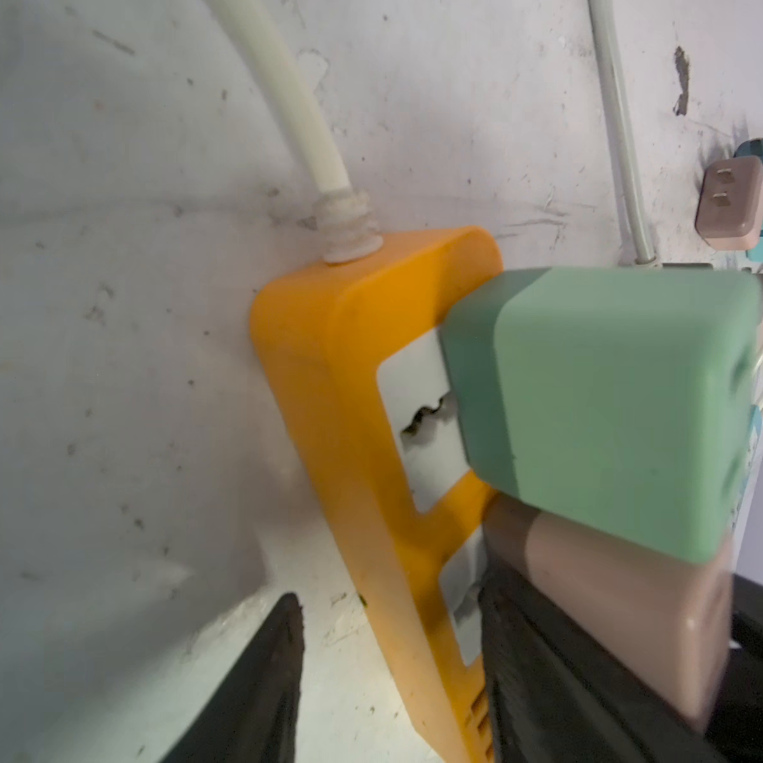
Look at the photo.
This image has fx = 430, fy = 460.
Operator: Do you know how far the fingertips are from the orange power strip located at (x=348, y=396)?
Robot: approx. 52 millimeters
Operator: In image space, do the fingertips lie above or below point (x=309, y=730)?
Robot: above
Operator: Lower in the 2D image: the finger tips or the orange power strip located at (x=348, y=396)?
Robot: the finger tips
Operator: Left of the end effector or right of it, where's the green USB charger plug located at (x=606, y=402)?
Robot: right
